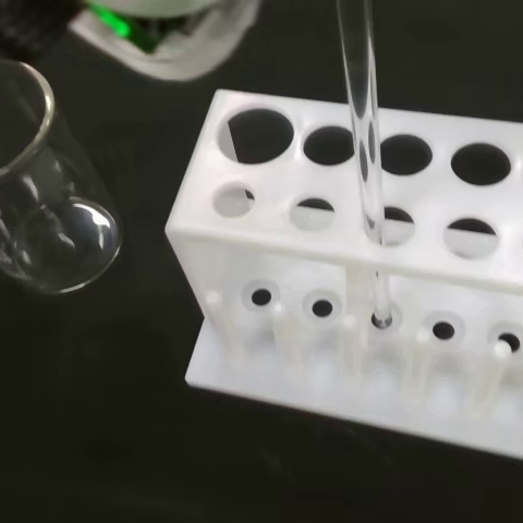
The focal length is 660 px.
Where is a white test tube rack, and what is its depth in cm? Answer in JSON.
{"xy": [497, 359], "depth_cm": 23.3}
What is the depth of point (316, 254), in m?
0.238
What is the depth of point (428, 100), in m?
0.378
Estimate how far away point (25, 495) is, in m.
0.292
